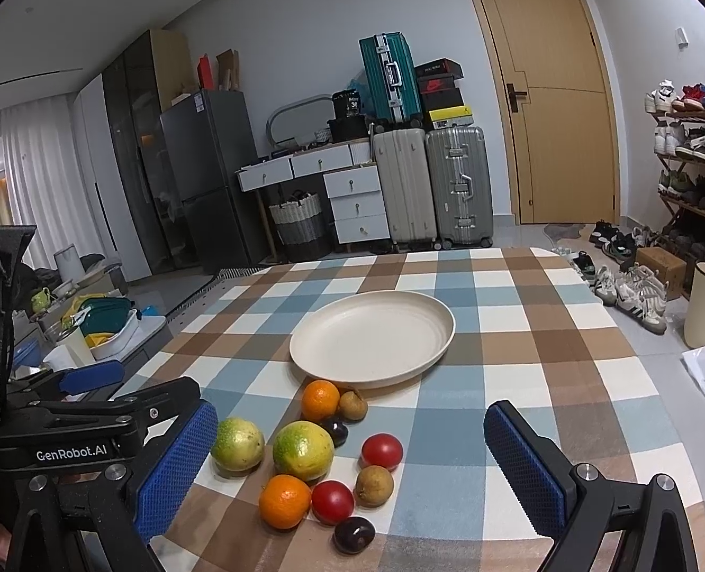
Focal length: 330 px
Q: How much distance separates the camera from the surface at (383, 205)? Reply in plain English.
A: That's 6.9 ft.
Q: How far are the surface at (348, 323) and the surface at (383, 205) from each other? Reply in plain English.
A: Just about 5.8 ft.
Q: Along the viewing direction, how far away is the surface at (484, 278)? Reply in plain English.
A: The camera is 1.7 ft from the surface at (484, 278).
